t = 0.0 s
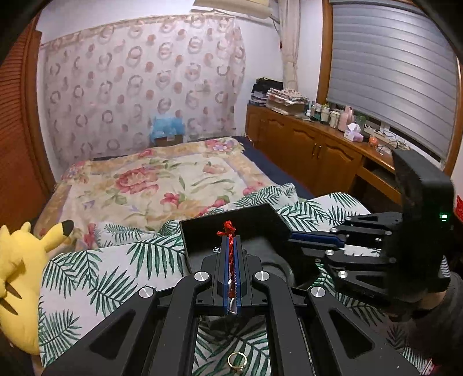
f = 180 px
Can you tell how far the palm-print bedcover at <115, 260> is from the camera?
approximately 0.211 metres
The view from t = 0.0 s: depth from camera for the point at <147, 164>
approximately 1.038 metres
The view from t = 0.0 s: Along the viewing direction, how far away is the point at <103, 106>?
approximately 1.288 metres
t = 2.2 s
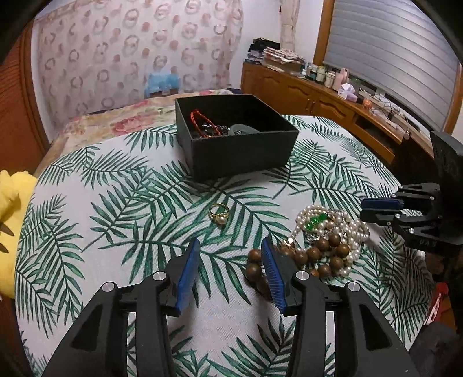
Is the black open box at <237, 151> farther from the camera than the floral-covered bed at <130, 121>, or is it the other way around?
the floral-covered bed
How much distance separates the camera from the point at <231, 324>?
approximately 0.108 metres
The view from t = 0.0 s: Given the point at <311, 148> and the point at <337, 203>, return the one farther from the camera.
the point at <311, 148>
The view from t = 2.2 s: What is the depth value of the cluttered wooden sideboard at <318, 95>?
approximately 1.121 metres
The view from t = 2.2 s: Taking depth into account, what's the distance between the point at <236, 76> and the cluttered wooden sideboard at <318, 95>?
approximately 1.196 metres
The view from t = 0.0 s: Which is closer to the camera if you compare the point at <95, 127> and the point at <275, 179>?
the point at <275, 179>
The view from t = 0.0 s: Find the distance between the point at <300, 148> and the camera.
approximately 1.450 metres
